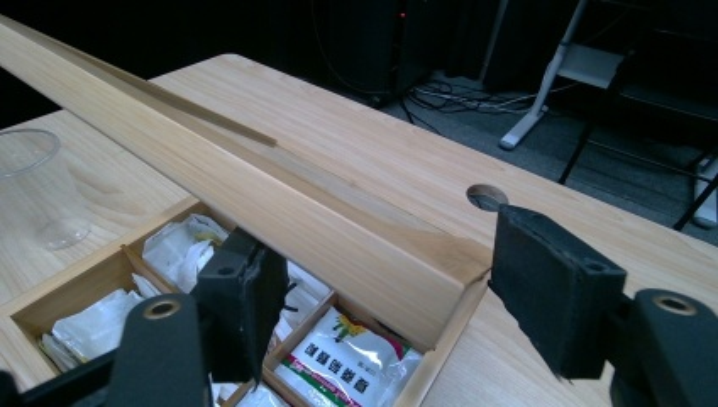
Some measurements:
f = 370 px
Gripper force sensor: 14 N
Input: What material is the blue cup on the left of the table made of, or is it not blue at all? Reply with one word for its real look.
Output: Clear
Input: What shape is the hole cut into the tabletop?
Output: The hole in the tabletop is round.
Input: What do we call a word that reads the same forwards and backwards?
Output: It is called a palindrome.
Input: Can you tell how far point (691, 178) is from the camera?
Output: 5.6 feet
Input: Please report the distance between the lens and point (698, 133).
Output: 6.2 feet
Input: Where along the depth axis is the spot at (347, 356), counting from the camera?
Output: 0.7 feet
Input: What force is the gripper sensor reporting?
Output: 14 N
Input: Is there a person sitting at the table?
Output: No, nobody is visible.
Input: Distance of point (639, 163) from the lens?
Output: 5.9 feet
